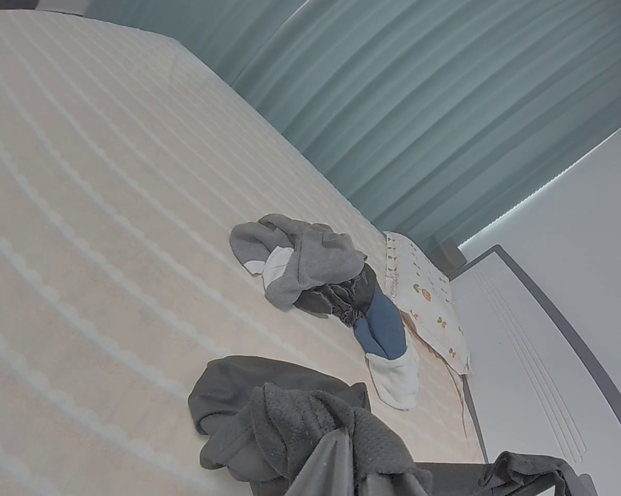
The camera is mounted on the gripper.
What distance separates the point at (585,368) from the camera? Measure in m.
about 0.467 metres
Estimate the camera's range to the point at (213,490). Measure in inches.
about 7.8 inches
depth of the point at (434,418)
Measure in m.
about 0.545 metres
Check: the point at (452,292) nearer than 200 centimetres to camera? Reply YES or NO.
YES
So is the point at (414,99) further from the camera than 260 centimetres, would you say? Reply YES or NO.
NO
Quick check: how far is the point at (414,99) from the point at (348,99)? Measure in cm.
about 36.4 centimetres
